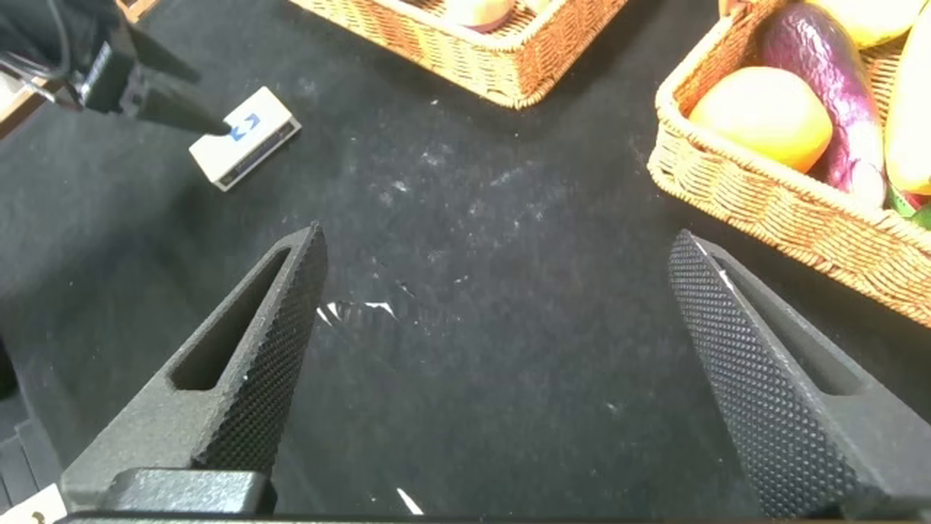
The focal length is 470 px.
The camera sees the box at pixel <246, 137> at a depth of 447 mm.
